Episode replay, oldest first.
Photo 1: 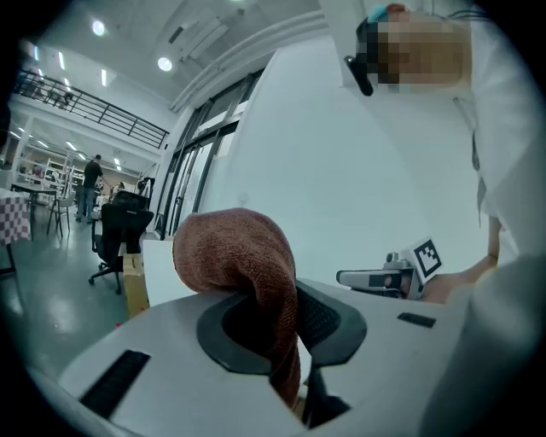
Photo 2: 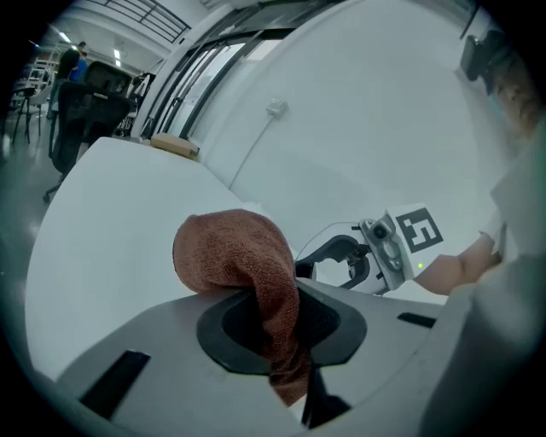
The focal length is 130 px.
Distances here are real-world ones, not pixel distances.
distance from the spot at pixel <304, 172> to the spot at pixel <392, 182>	39 centimeters
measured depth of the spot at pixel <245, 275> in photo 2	8 centimeters
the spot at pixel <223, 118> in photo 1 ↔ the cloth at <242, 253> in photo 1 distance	331 centimeters
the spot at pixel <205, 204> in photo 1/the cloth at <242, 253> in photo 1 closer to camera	the cloth at <242, 253> in photo 1
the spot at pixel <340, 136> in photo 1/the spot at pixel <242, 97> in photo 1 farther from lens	the spot at pixel <242, 97> in photo 1
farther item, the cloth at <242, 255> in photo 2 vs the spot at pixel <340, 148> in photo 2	the spot at pixel <340, 148> in photo 2
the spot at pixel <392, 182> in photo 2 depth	43 centimeters
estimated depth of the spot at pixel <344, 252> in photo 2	18 centimeters
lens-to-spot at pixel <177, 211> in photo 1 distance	244 centimeters
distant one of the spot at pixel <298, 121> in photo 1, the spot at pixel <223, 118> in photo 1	the spot at pixel <223, 118> in photo 1
